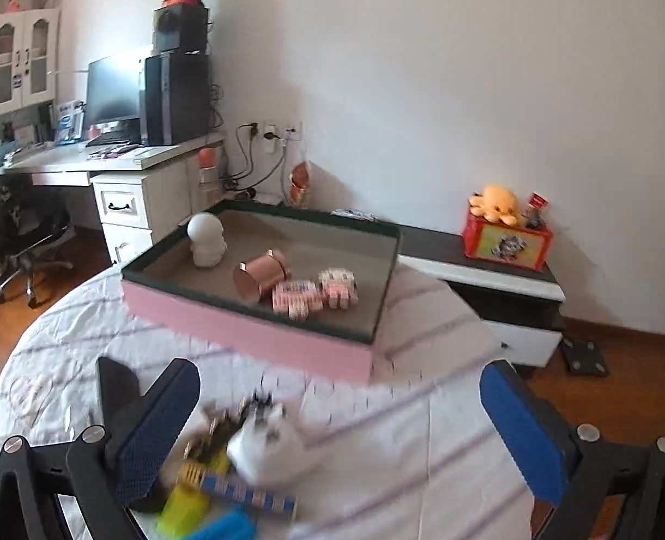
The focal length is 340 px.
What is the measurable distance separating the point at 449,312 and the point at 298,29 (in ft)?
4.187

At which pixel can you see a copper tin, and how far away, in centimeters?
(259, 274), 35.2 centimeters

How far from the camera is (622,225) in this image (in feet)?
3.640

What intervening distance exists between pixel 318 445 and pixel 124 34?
6.765ft

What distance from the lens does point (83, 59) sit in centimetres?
132.5

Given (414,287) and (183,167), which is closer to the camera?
(414,287)

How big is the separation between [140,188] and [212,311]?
3.017 ft

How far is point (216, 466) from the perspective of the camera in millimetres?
198

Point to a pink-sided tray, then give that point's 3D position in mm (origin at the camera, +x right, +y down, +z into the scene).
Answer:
[257, 331], at (-66, 54, 287)

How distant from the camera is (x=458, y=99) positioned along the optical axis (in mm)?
1102

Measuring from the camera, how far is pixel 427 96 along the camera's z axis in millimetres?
1127

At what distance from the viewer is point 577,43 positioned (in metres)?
0.830

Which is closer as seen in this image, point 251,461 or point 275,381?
point 251,461

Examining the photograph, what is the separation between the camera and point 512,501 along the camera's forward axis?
0.179 metres

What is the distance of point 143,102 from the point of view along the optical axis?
1.017m

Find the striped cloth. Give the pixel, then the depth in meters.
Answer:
[398, 466], 0.214 meters

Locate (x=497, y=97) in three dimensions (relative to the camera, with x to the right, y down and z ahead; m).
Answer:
(0.632, -0.662, 1.056)

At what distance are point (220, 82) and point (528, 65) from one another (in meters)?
1.296

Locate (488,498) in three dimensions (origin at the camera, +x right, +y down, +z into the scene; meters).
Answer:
(0.113, 0.168, 0.184)

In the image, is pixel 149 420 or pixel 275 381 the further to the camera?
pixel 275 381
